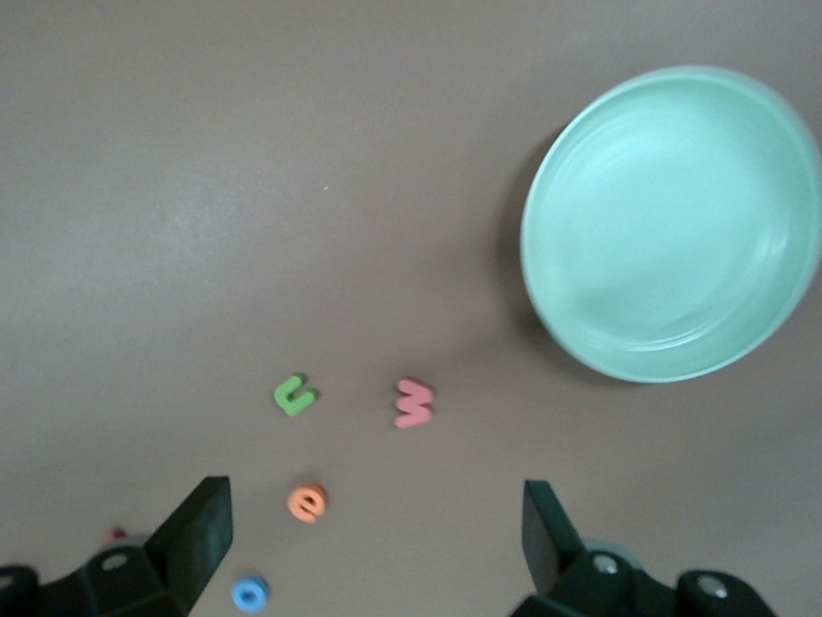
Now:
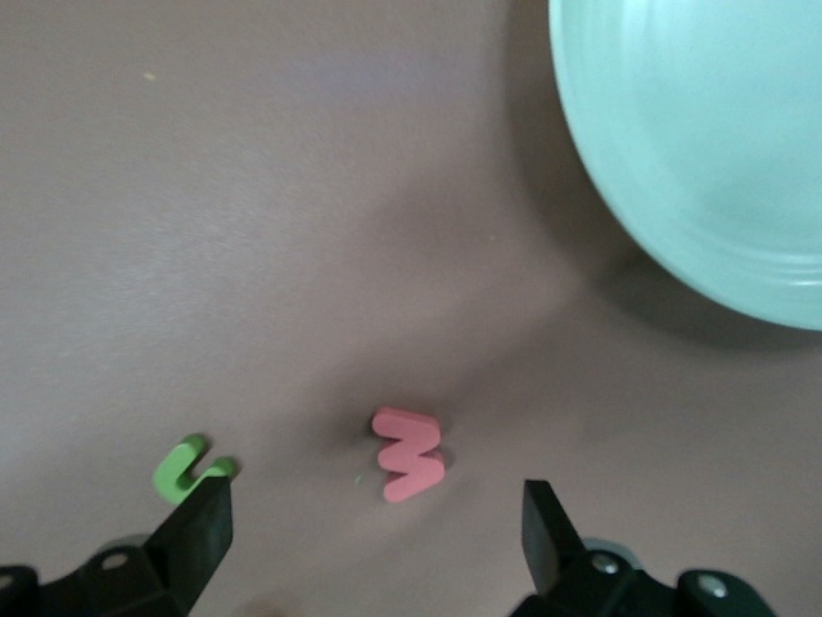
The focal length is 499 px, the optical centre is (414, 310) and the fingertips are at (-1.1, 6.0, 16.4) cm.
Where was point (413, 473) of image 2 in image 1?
[414, 414]
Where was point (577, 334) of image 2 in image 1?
[508, 354]
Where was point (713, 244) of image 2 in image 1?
[580, 325]
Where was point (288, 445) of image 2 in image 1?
[349, 387]
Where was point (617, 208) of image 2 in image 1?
[533, 298]
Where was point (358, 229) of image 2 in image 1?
[403, 272]
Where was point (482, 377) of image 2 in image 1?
[458, 369]
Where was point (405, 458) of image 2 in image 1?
[411, 405]
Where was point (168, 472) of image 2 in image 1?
[283, 391]
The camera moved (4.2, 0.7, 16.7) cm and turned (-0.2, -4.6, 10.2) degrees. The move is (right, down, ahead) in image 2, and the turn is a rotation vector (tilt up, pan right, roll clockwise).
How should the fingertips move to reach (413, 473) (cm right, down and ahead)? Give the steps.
In image 1: (414, 414)
Lens distortion: small
With the camera's turn undone = (414, 414) rotated by (0.2, 4.6, -10.2) degrees = (472, 407)
Disparity in y = 407 - 473 = -66 px
Pixels from centre = 407 - 310 = 97 px
Depth = (focal length * move down - pixels from centre * move ahead) / disparity = (499 * 0.7 - 97 * 16.7) / (-66) = (349.3 - 1619.9) / (-66) = -1270.6 / (-66) = 19.3 cm
Right of the camera = (x - centre x) * depth / focal length = (413 - 414) * 19.3 / 499 = 0.0 cm
Down from the camera = (y - centre y) * depth / focal length = (473 - 310) * 19.3 / 499 = 6.3 cm
Offset = (right, down, depth) - fingertips = (0.0, 6.3, 19.3) - (-1.1, 6.0, 16.4) = (1.1, 0.3, 2.9) cm
If I closed now, would that point be between the fingertips? no
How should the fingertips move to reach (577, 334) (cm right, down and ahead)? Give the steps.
In image 1: (508, 354)
Lens distortion: small, but the parallax is too slight for a reliable depth
Depth: about 18.3 cm
Right of the camera = (x - centre x) * depth / focal length = (577 - 414) * 18.3 / 499 = 6.0 cm
Down from the camera = (y - centre y) * depth / focal length = (334 - 310) * 18.3 / 499 = 0.9 cm
Offset = (right, down, depth) - fingertips = (6.0, 0.9, 18.3) - (-1.1, 6.0, 16.4) = (7.1, -5.1, 1.9) cm
If I closed now, would that point be between the fingertips? no
